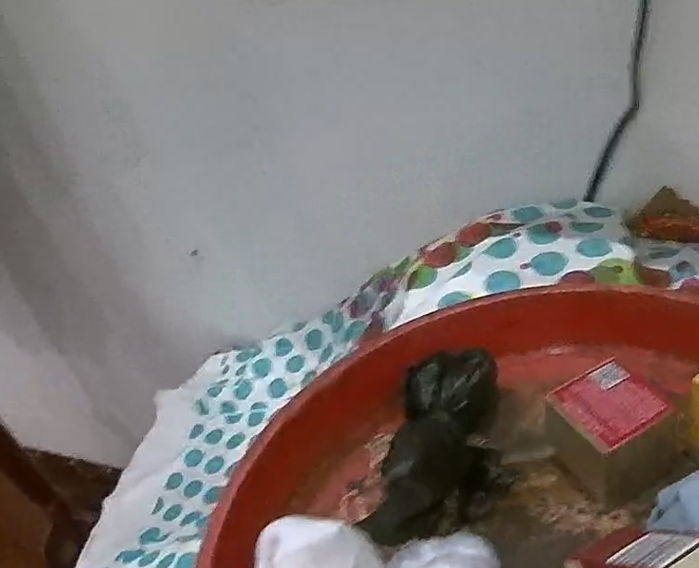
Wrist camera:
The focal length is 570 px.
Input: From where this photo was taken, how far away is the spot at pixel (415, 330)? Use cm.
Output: 32.2 cm
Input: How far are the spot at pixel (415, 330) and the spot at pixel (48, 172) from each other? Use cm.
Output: 62.2 cm
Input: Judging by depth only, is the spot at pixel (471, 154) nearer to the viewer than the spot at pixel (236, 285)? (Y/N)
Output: Y
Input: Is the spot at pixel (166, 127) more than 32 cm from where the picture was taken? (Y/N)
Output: Y
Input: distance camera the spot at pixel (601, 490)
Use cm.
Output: 21.4 cm
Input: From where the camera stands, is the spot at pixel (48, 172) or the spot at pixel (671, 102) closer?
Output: the spot at pixel (671, 102)
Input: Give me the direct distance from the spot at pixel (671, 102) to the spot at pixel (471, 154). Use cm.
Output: 17.0 cm
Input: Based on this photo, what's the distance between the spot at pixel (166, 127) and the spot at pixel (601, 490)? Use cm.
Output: 54.4 cm
